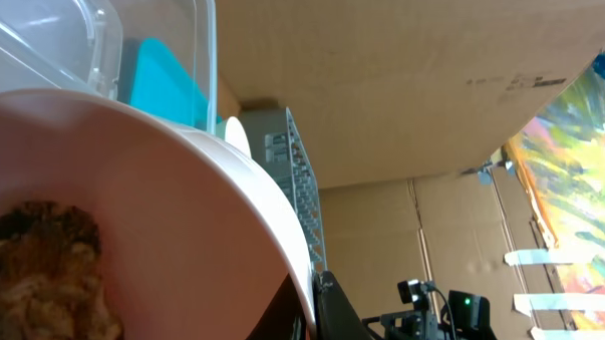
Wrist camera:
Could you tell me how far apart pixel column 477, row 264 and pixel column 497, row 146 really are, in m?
0.420

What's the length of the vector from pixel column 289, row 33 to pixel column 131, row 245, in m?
0.479

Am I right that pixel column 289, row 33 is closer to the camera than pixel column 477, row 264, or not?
Yes.

